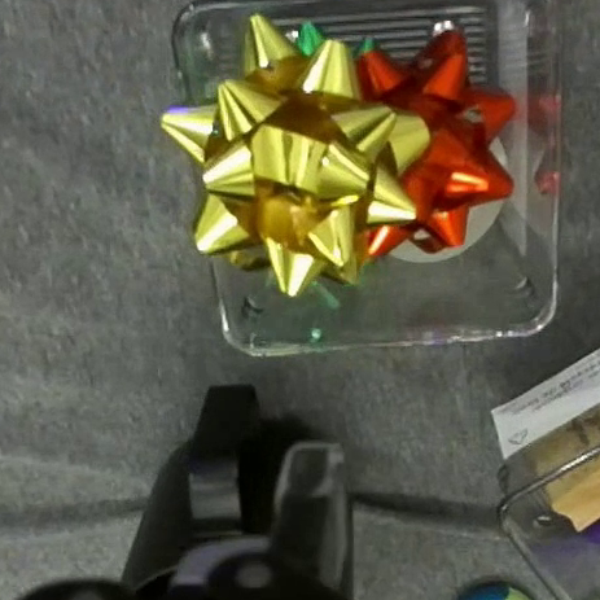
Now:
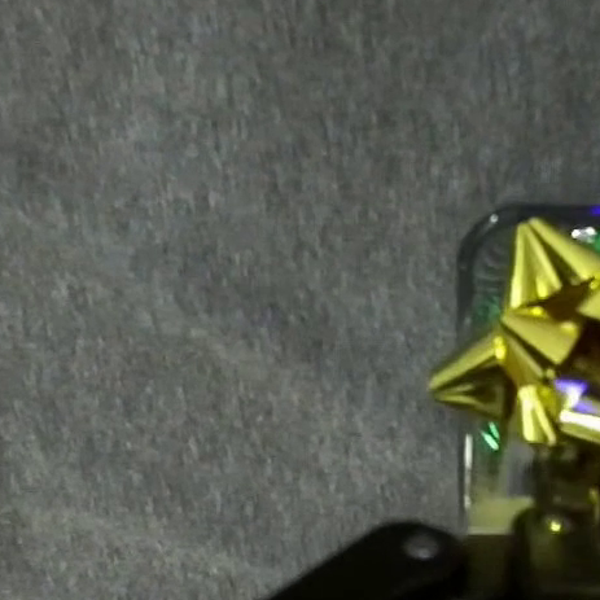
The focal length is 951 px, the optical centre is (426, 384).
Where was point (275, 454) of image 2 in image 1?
[88, 231]
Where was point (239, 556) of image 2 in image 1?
[72, 317]
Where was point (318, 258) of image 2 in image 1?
[96, 71]
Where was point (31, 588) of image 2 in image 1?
out of view
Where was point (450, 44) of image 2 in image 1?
out of view
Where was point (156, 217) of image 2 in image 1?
out of view
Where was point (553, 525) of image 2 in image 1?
on the gripper
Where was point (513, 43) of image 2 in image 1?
out of view
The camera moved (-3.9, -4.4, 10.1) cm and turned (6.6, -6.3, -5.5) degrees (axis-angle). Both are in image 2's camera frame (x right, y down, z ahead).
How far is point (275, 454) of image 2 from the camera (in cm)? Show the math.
In image 1: (88, 231)
Lens distortion: small
Without the rotation = (88, 231) rotated by (-6.6, 6.3, 5.5) degrees = (216, 319)
Parallax in y = 319 − 454 = -135 px
Pixels from centre = 319 − 384 = -65 px
Depth = (focal length × move down − pixels from centre × move ahead) ÷ parallax = (951 × (-4.4) − (-65) × 10.1) ÷ (-135) = (-4184.4 − (-656.5)) ÷ (-135) = -3527.9 ÷ (-135) = 26.1 cm
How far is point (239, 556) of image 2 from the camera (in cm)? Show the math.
In image 1: (72, 317)
Lens distortion: small
Without the rotation = (72, 317) rotated by (-6.6, 6.3, 5.5) degrees = (190, 400)
Parallax in y = 400 − 556 = -156 px
Pixels from centre = 400 − 384 = 16 px
Depth = (focal length × move down − pixels from centre × move ahead) ÷ parallax = (951 × (-4.4) − 16 × 10.1) ÷ (-156) = (-4184.4 − 161.6) ÷ (-156) = -4346 ÷ (-156) = 27.9 cm
